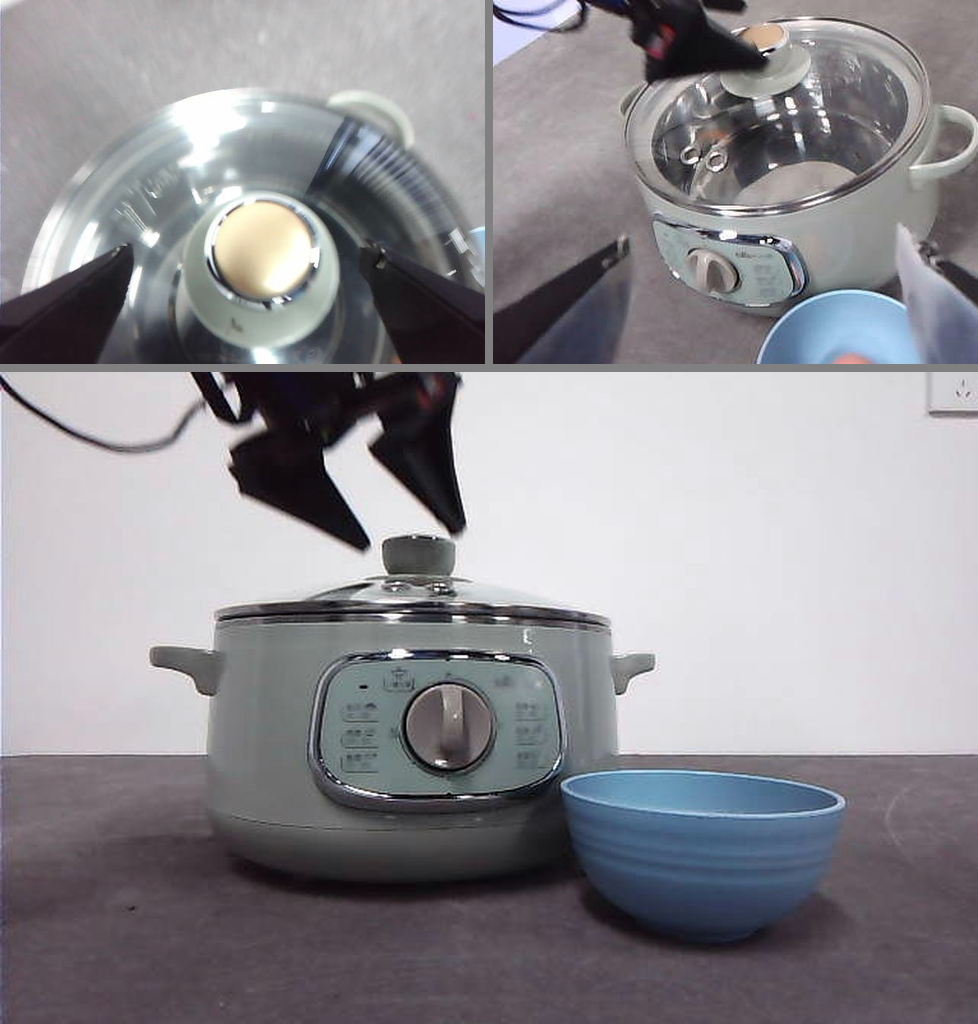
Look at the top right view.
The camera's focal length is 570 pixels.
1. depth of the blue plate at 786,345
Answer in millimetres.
401
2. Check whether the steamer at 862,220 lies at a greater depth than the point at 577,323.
yes
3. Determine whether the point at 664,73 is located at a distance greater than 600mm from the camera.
no
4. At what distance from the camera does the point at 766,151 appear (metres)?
0.550
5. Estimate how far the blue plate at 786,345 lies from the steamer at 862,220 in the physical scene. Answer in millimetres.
101
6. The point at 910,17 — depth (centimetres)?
73.5
